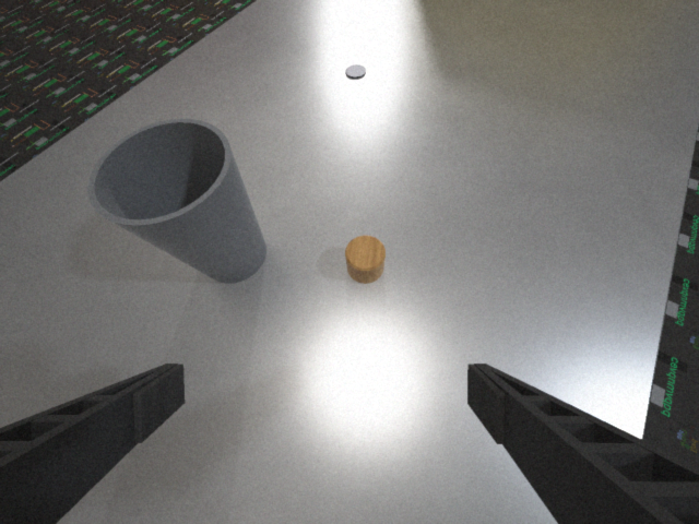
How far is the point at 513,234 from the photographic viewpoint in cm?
22.3

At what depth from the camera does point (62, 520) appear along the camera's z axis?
0.522ft

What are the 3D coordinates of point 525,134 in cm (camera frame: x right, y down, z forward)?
(16.1, -11.6, 26.9)

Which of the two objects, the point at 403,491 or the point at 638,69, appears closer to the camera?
the point at 403,491

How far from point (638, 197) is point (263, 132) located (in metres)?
0.326

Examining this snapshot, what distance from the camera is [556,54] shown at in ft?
1.052

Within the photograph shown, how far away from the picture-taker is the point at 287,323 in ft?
0.660

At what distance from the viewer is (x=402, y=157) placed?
0.264 m

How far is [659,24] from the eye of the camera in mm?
335

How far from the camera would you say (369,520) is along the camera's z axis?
152mm

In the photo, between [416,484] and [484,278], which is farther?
[484,278]

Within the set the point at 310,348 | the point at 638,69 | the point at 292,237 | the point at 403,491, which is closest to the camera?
the point at 403,491

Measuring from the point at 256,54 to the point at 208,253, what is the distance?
30.7 centimetres

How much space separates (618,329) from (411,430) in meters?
0.148

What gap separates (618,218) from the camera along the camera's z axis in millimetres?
224

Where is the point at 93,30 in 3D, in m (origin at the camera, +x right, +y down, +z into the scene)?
(-1.656, -1.500, 1.902)

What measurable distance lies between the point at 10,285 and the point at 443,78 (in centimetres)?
42.8

